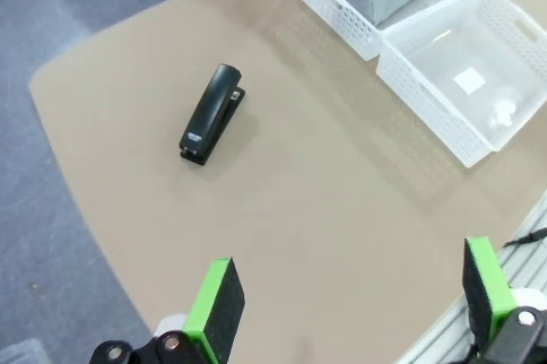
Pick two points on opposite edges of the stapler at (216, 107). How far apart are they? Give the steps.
Physical size ~ 12.2 cm
Endpoints: (190, 161), (236, 69)
Apparent size = sqrt((236 - 190)**2 + (161 - 69)**2) = 103 px
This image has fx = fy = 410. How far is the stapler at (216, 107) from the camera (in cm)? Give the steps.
Depth = focal length * physical size / apparent size = 410 * 12.2 / 103 = 48.6 cm
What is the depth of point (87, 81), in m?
0.512
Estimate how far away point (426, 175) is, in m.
0.518
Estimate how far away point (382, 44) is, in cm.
53.3
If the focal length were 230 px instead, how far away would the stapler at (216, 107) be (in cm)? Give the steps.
Depth = focal length * physical size / apparent size = 230 * 12.2 / 103 = 27.2 cm
